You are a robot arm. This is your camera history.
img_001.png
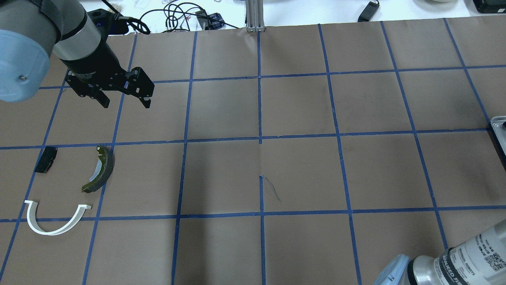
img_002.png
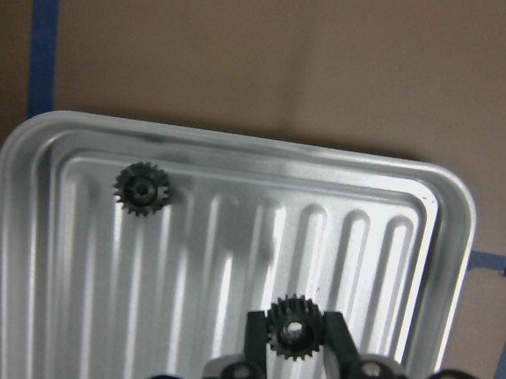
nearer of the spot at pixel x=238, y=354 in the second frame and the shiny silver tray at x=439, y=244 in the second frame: spot at pixel x=238, y=354 in the second frame
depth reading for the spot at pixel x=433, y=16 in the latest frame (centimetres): 17
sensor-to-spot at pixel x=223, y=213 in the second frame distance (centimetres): 18
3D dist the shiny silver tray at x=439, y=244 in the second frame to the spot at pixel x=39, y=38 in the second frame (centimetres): 19
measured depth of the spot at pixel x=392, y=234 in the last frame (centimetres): 19
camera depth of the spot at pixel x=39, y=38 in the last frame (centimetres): 17
